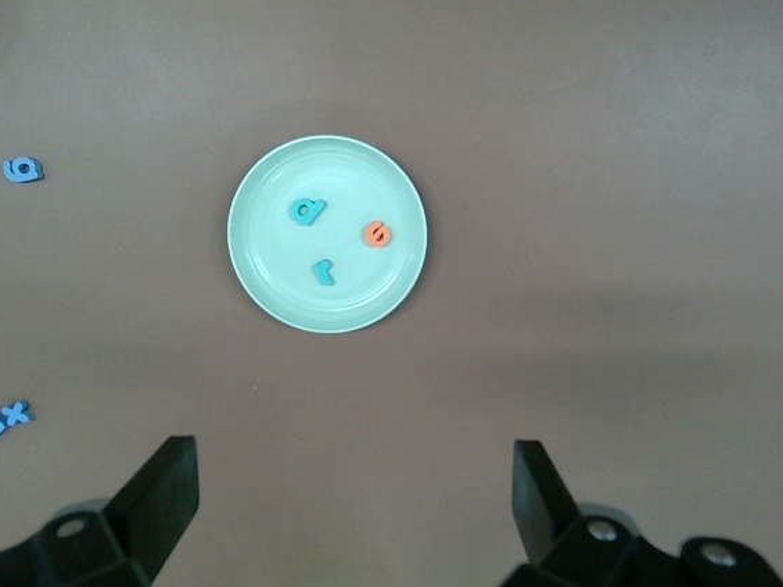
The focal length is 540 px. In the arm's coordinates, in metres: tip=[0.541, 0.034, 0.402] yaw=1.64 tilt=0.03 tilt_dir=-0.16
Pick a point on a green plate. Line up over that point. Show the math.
Green plate: pixel (279, 272)
Going straight down, the gripper lands at: (383, 259)
Error right in the image ~ -0.108 m
Error up in the image ~ -0.013 m
Image right, in the arm's axes = (cos(yaw), sin(yaw)) = (cos(1.64), sin(1.64)) = (-0.069, 0.998)
Image up, in the arm's axes = (-sin(yaw), cos(yaw)) = (-0.998, -0.069)
Move = error right * image right + error up * image up = -0.108 * (-0.069, 0.998) + (-0.013) * (-0.998, -0.069) = (0.020, -0.107) m
Goal = tip + move = (0.541, 0.034) + (0.020, -0.107) = (0.561, -0.073) m
Length of the move = sqrt(0.020**2 + (-0.107)**2) = 0.109 m
Already lined up (within 0.02 m)? 0.109 >= 0.02, so no
